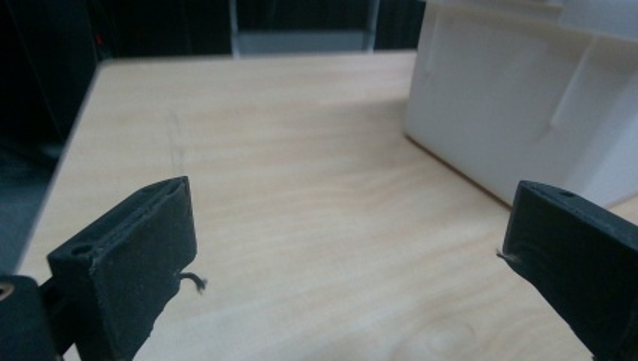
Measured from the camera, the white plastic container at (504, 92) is 22.1 centimeters away.
